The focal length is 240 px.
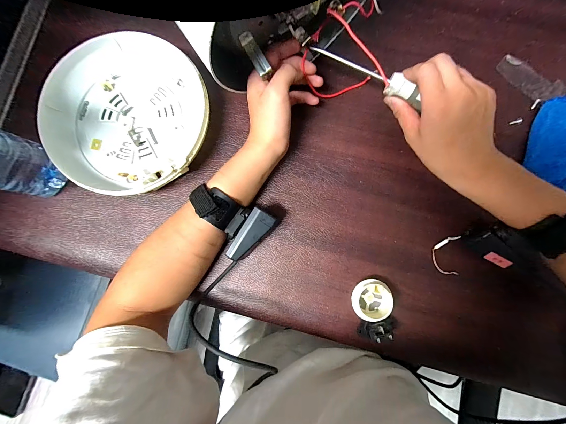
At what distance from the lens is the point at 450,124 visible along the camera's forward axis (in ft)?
0.752

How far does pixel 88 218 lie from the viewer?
0.322m

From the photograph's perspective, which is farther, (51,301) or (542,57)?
(51,301)

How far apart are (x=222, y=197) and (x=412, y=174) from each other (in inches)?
9.58

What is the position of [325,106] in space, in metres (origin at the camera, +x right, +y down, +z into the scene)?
(0.058, -0.144, 0.327)

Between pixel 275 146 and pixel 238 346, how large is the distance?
350 mm

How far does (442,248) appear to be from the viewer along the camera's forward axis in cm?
30.2

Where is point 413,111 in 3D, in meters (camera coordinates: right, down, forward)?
(0.143, -0.111, 0.264)

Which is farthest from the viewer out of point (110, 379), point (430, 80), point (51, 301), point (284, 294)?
point (51, 301)

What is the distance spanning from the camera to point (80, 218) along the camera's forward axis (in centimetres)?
32.4

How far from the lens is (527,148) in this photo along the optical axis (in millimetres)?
313

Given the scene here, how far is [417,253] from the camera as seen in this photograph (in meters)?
0.306

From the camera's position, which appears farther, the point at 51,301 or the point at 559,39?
the point at 51,301

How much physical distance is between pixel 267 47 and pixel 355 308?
0.317 m

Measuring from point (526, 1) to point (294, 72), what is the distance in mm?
376

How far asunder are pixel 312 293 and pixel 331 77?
0.964ft

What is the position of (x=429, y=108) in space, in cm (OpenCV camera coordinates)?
(14.2, -10.0, 23.2)

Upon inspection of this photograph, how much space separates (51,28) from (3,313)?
1.847 feet

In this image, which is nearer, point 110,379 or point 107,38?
point 110,379

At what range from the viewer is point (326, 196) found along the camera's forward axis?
0.316m

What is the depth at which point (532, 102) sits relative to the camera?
31.9 cm

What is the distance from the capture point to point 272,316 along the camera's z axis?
0.303m

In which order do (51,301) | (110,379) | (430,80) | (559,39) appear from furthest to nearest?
(51,301)
(559,39)
(430,80)
(110,379)
